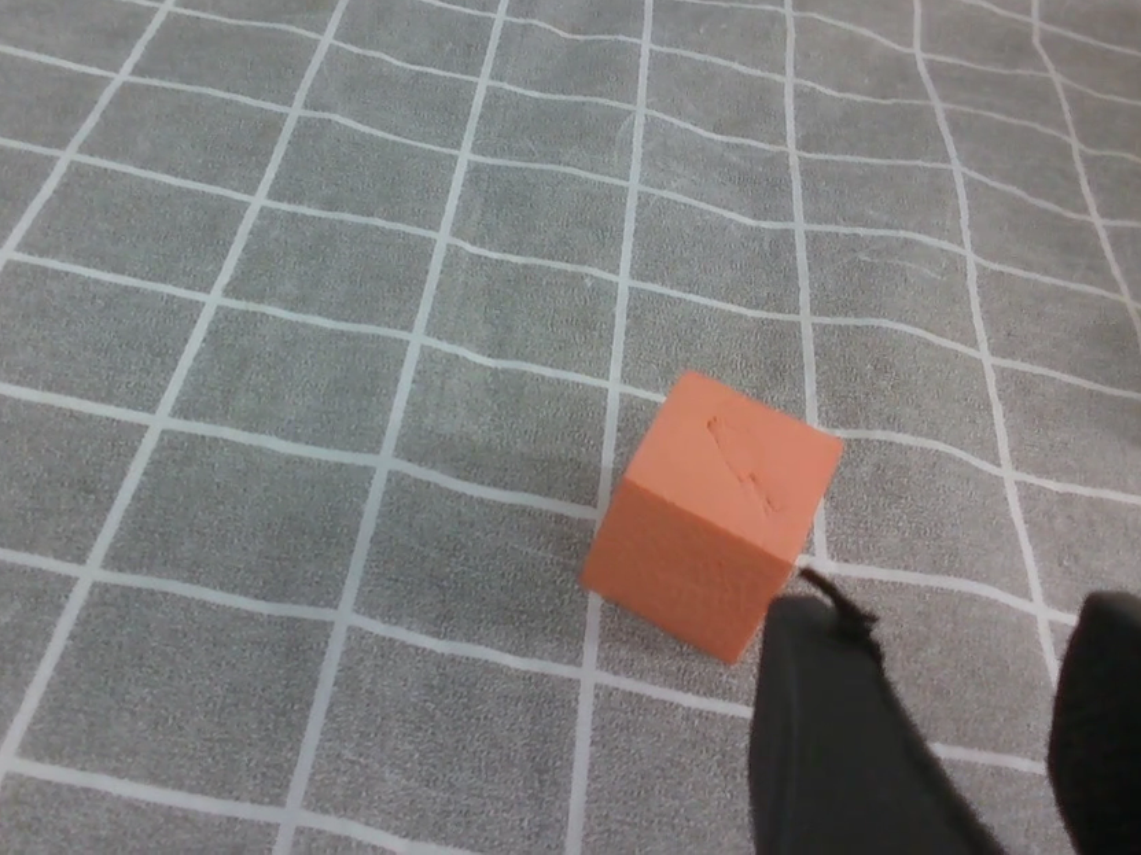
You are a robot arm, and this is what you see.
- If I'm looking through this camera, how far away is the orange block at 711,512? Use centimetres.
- Looks like 23 centimetres.
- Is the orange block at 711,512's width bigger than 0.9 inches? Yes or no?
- Yes
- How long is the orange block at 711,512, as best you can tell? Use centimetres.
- I make the orange block at 711,512 about 5 centimetres.
